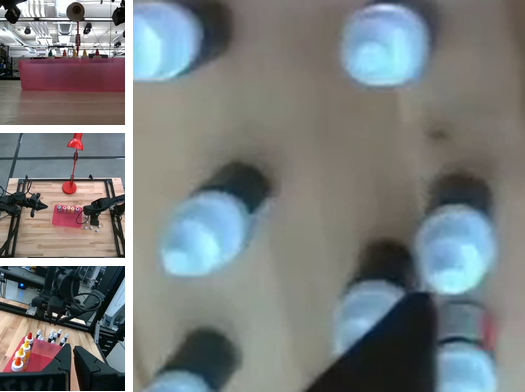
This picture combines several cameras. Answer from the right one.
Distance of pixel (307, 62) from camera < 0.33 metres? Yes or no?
yes
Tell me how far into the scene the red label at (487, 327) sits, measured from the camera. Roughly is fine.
0.21 metres
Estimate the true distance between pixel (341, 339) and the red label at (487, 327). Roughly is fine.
0.05 metres
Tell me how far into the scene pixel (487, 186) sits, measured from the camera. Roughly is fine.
0.21 metres
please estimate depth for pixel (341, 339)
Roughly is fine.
0.19 metres
